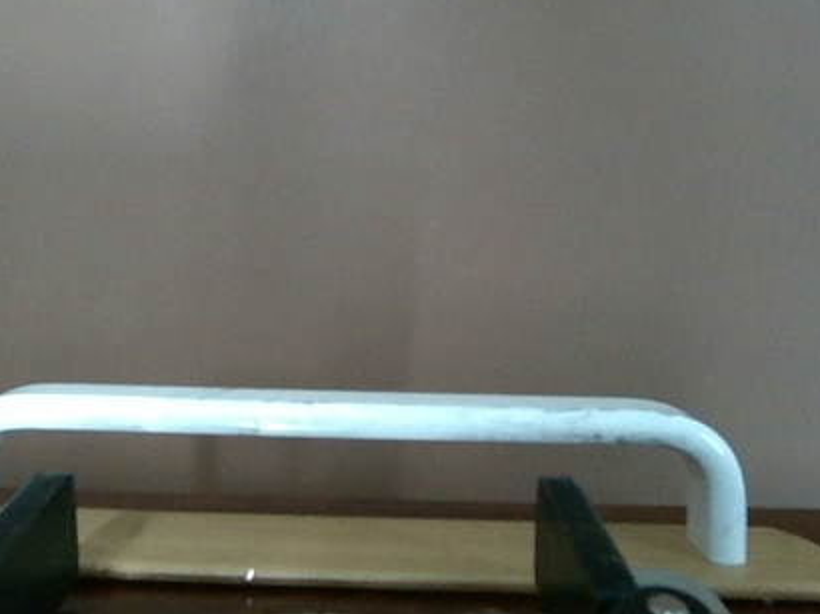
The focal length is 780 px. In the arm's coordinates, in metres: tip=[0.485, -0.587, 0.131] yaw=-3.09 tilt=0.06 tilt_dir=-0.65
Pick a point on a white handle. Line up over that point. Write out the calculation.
White handle: pixel (201, 411)
Going straight down, the gripper lands at: (307, 517)
Error right in the picture ~ -0.023 m
Error up in the picture ~ 0.023 m
Picture right, in the arm's axes = (cos(yaw), sin(yaw)) = (cos(-3.09), sin(-3.09)) = (-0.999, -0.052)
Picture up, in the arm's axes = (-sin(yaw), cos(yaw)) = (0.052, -0.999)
Move = error right * picture right + error up * picture up = -0.023 * (-0.999, -0.052) + 0.023 * (0.052, -0.999) = (0.024, -0.022) m
Goal = tip + move = (0.485, -0.587) + (0.024, -0.022) = (0.509, -0.609) m
Distance to move = sqrt(0.024**2 + (-0.022)**2) = 0.033 m
Lined up to begin with (within 0.02 m)? 0.033 >= 0.02, so no
